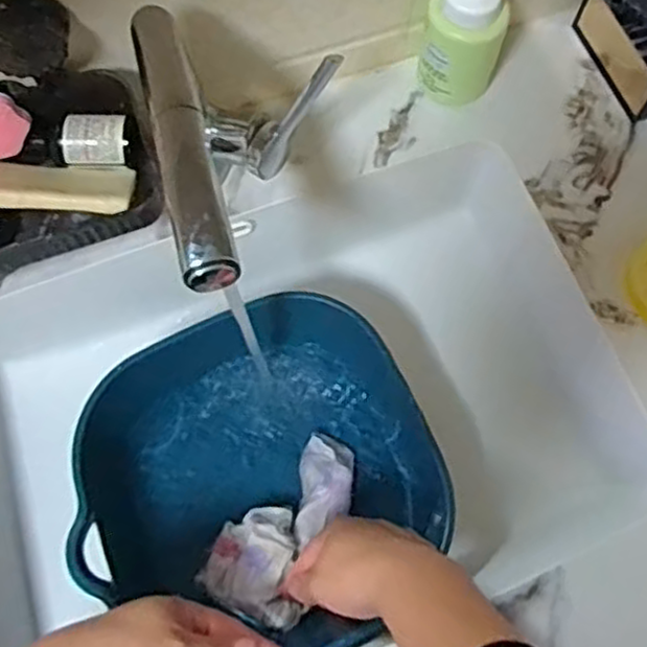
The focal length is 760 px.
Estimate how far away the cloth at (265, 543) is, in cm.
60.1
